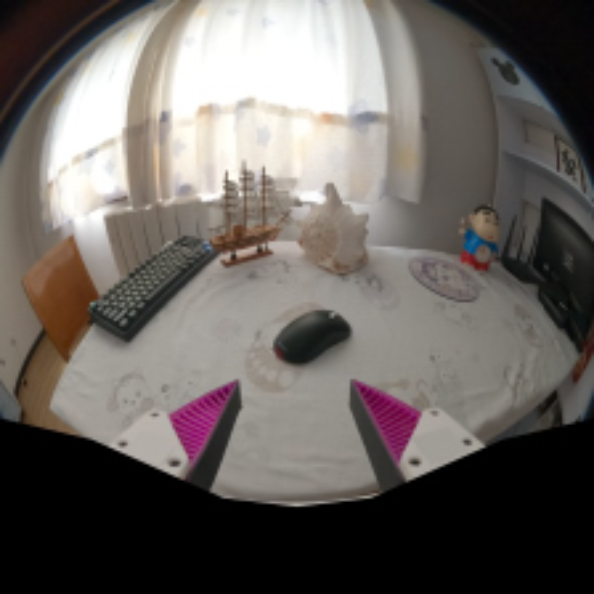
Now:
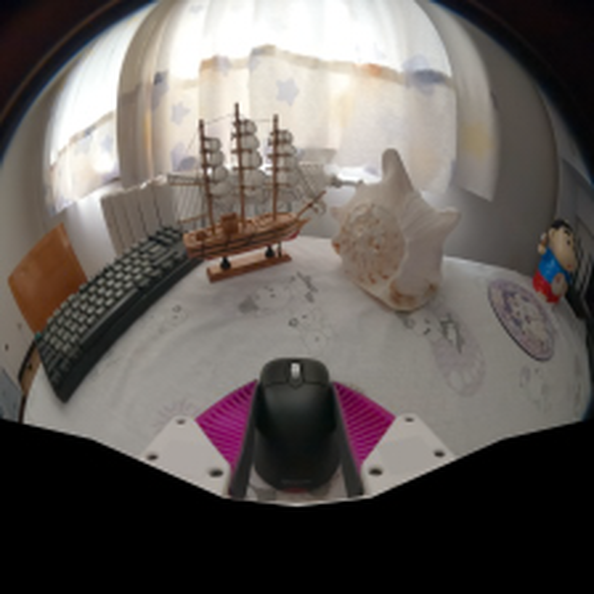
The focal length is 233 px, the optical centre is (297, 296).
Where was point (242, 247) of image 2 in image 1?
[246, 244]
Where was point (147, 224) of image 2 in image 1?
[149, 239]
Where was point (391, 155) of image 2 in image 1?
[329, 185]
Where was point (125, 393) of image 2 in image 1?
[184, 323]
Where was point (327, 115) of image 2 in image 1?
[291, 152]
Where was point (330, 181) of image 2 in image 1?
[294, 202]
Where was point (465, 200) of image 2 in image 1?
[398, 205]
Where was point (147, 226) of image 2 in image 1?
[149, 241]
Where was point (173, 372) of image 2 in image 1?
[216, 307]
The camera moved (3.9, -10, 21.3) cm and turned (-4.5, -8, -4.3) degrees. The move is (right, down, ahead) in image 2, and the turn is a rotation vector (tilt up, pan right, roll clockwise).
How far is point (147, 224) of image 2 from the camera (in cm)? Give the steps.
Match in image 1: (149, 239)
Lens distortion: too large to triangulate
Depth by eye ≈ 64.3 cm
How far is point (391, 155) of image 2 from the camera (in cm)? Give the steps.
Match in image 1: (329, 185)
Lens distortion: too large to triangulate
Depth by eye ≈ 24.6 cm
